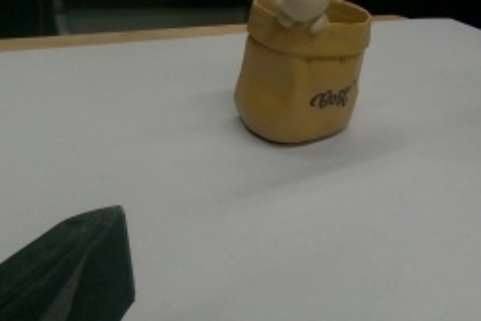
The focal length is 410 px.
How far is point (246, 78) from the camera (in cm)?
26.5
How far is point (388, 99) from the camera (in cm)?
35.4
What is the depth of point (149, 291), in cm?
16.8
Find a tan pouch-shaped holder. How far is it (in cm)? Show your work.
Location: (299, 73)
Edge pixels: (287, 144), (309, 26)
Apparent size = √((309 − 287)² + (144 − 26)²) = 120 px
Physical size ≈ 7.2 cm
Distance = focal length × physical size ÷ apparent size = 410 × 7.2 ÷ 120 = 24.6 cm
